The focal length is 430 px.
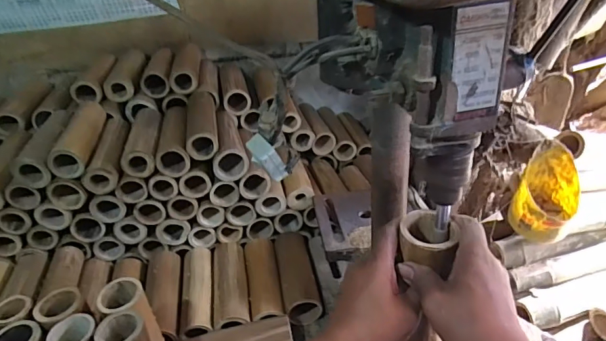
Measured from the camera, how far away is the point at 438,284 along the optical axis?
1.269 feet

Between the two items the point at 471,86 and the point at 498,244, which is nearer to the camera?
the point at 471,86

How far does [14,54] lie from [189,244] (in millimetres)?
591

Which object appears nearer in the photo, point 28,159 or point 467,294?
point 467,294

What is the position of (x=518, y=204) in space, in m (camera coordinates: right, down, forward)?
(0.352, 0.055, 0.708)

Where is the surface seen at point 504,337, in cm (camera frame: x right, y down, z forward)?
(15.8, 13.1, 34.0)

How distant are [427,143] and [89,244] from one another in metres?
0.645

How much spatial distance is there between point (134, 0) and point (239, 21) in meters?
0.217

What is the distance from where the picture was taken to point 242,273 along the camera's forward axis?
29.85 inches

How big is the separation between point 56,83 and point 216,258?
0.548m

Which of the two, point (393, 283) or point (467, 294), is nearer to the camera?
point (467, 294)

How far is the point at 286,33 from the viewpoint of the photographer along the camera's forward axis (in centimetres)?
103.0

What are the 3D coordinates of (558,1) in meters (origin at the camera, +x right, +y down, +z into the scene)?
(0.453, -0.300, 0.769)

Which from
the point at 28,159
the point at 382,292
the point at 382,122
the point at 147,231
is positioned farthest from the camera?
the point at 147,231

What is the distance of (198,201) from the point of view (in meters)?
0.755

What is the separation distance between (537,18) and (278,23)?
0.532 metres

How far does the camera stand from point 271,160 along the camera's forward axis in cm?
49.8

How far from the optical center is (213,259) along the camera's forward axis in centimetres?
79.5

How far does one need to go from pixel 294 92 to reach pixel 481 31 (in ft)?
2.504

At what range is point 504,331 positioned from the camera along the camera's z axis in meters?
0.342

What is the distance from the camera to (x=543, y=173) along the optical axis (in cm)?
73.4

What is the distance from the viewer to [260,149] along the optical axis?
498mm

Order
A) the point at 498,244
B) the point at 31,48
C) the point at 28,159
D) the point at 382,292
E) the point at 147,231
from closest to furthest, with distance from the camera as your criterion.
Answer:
the point at 382,292
the point at 28,159
the point at 147,231
the point at 498,244
the point at 31,48
